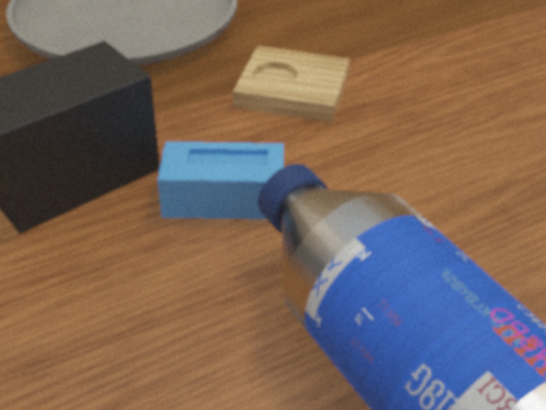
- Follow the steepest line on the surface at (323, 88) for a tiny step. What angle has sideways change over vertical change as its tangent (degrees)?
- About 90°.
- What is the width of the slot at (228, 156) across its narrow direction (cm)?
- About 1.3 centimetres.
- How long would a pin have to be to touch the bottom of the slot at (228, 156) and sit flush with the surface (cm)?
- About 0.3 centimetres.
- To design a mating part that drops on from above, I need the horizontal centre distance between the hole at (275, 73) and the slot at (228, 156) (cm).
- About 10.3 centimetres.
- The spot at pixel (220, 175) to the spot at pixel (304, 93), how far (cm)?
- About 10.4 centimetres.
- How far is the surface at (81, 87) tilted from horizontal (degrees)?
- About 0°.
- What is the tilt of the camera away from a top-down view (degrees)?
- About 48°.
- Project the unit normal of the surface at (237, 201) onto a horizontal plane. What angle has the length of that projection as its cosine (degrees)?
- About 0°.
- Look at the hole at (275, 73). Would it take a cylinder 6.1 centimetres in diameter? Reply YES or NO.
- NO.
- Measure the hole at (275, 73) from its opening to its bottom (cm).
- About 0.5 centimetres.
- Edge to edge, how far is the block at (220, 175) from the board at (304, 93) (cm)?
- About 6.0 centimetres.
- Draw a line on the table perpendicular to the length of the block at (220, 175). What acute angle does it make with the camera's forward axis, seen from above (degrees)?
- About 1°.
